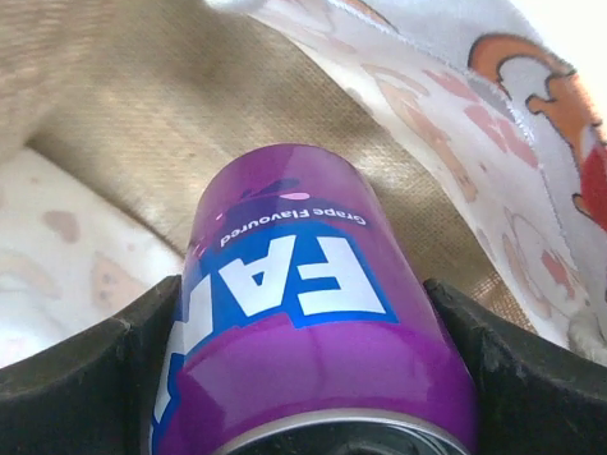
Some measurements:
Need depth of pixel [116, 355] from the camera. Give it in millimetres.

94

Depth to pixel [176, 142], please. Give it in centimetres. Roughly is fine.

23

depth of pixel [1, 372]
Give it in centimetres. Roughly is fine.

8

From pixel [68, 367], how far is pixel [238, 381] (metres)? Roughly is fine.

0.03

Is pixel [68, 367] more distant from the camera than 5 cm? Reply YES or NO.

YES

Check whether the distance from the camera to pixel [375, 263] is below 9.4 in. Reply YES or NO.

YES

